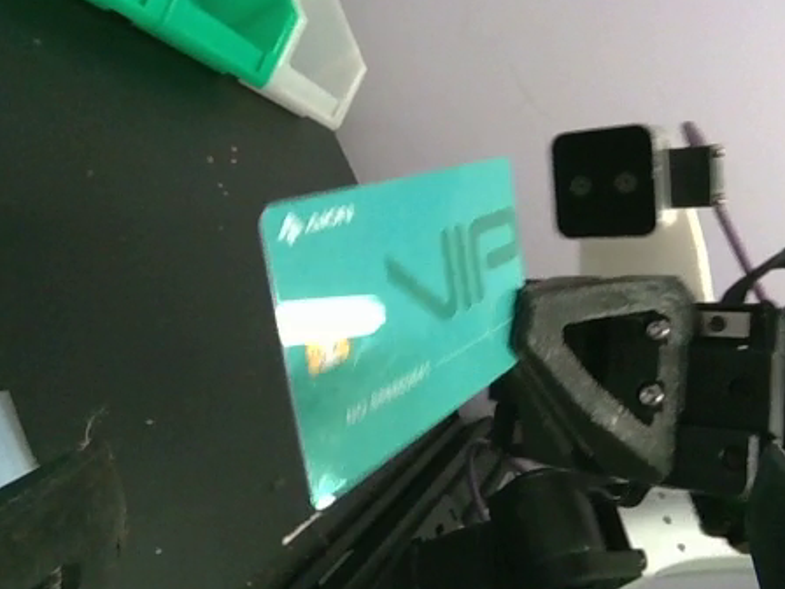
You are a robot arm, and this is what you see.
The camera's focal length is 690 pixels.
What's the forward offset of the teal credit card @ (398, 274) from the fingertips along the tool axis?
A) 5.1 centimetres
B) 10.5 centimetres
A) 5.1 centimetres

